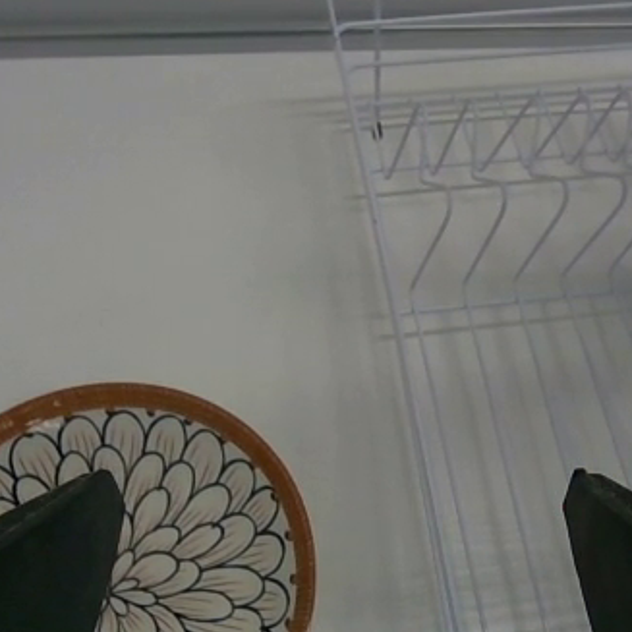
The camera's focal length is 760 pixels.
Suppose a robot must pull the plate seen at <207, 607>, not push it, so it lines up with the image centre. Which side of the plate seen at <207, 607> should the gripper hold, right or left?
=> right
Which side of the plate seen at <207, 607> do I nudge, right or left, so it ends up closer to the middle of the image?
=> left
